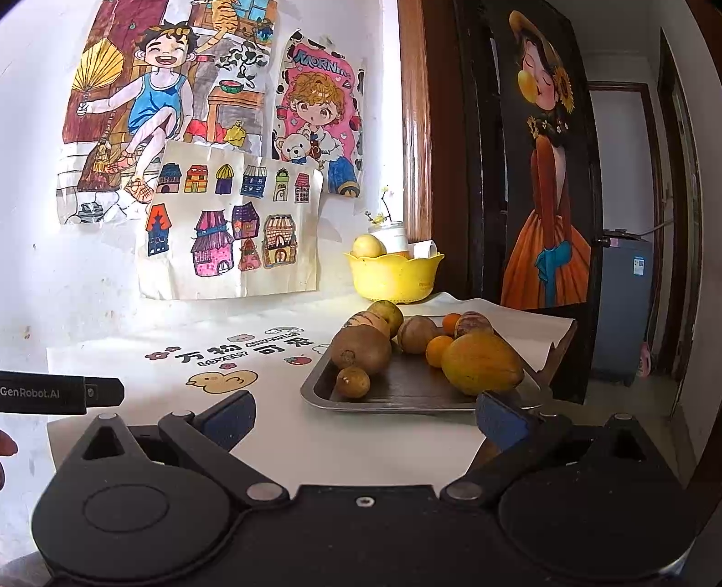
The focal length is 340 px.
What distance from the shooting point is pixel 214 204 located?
0.53 m

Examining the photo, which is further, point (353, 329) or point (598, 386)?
point (598, 386)

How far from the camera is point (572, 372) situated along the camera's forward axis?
131.1 centimetres

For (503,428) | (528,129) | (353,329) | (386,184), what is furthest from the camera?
(528,129)

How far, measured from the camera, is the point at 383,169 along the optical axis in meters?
0.83

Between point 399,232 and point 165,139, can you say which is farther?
point 399,232

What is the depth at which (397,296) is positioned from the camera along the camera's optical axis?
0.67 meters

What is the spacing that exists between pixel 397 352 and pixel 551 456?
33.1cm

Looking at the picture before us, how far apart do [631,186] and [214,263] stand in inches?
99.22

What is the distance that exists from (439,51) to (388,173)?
16.05 inches

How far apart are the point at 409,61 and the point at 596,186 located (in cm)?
103.8

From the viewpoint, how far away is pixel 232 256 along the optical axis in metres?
0.56

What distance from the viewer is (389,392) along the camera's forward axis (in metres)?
0.29

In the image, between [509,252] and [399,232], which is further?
[509,252]

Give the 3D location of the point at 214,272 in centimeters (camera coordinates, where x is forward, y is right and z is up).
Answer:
(53.9, -24.7, 3.7)

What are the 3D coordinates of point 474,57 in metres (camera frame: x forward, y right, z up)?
(0.861, 0.358, 0.765)

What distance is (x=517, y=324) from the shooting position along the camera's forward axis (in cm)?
52.8

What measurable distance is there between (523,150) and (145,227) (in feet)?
3.58

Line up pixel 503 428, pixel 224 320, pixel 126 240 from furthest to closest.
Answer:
1. pixel 224 320
2. pixel 126 240
3. pixel 503 428

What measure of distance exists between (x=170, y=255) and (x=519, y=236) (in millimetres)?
981

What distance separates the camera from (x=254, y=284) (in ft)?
1.96

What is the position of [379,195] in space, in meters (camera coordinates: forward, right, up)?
(0.828, 0.044, 0.245)

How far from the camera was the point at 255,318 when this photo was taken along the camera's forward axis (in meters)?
0.57
